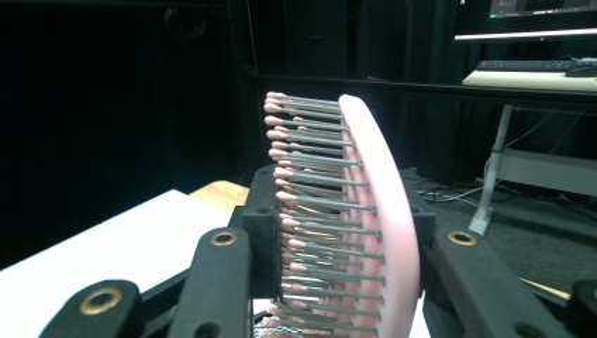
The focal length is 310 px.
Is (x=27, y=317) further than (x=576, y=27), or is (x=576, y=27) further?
(x=576, y=27)

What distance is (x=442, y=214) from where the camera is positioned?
1.617 m

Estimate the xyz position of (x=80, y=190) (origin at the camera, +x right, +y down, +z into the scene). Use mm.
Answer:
(-728, 74, 1021)

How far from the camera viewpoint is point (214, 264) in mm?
65

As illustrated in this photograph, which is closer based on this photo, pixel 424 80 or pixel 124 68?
pixel 124 68

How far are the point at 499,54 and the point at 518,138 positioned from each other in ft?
1.336

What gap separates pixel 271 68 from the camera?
126.2 cm

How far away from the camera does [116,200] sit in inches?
44.01

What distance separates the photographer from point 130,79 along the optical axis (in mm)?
1067

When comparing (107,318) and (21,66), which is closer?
(107,318)

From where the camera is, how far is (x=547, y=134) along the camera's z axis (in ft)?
4.563

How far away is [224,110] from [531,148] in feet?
4.772

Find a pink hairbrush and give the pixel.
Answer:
(373, 211)

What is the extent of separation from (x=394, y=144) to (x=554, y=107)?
1.205m

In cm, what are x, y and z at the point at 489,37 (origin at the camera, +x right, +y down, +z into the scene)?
(74.3, -51.1, 118.0)

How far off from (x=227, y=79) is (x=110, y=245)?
1039mm

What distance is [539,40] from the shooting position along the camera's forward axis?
43.31 inches

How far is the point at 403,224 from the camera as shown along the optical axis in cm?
7.7
